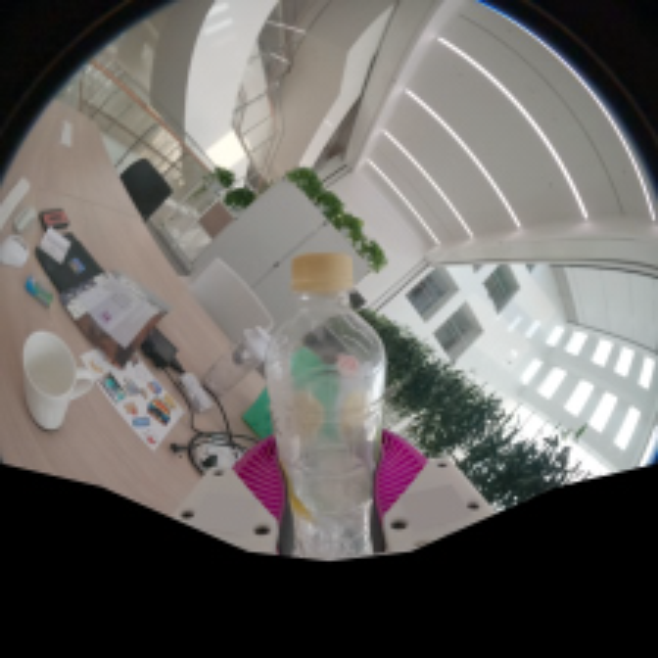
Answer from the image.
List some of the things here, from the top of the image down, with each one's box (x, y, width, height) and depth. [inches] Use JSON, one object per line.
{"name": "black chair", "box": [120, 159, 53, 61], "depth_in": 41.2}
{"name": "green plant", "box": [285, 167, 103, 106], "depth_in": 108.8}
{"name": "green plant", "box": [209, 167, 26, 24], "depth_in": 103.9}
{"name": "white cabinet", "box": [191, 182, 176, 141], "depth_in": 109.1}
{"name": "green plant", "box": [223, 188, 33, 24], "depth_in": 110.9}
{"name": "white chair", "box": [191, 258, 82, 86], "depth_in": 38.2}
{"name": "green plant", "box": [361, 308, 227, 200], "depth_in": 110.5}
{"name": "black power adapter", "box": [141, 329, 44, 44], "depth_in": 18.4}
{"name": "sticker sheet", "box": [82, 350, 103, 99], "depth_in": 13.9}
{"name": "black cable", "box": [162, 367, 85, 109], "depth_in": 16.9}

